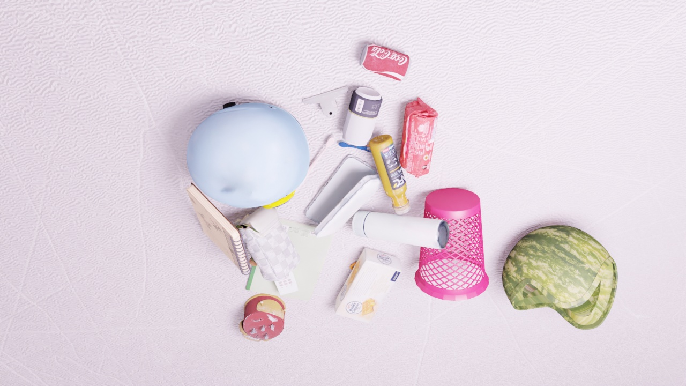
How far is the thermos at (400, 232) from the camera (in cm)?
114.8
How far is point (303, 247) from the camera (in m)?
1.284
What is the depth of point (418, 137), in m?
1.045
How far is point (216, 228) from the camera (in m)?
1.081
